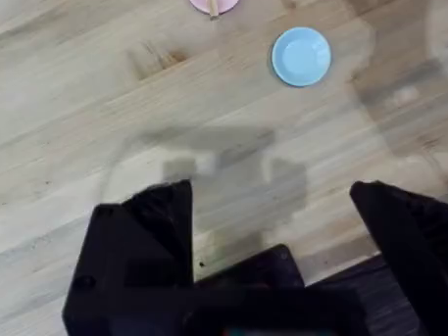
- What's the grasp width for the light blue plate? (in inches) Format: JSON
- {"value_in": 3.1}
